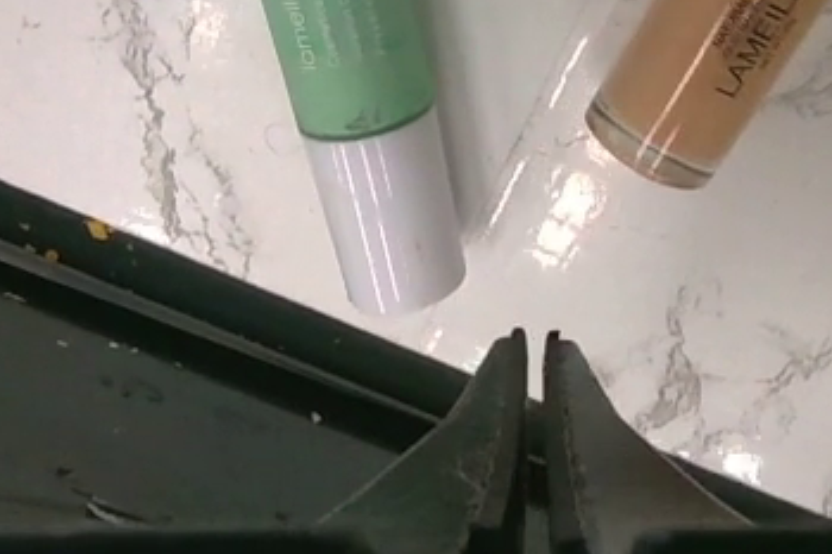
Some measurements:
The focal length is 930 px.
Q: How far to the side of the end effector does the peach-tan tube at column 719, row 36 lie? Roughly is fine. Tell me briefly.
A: About 0.04 m right.
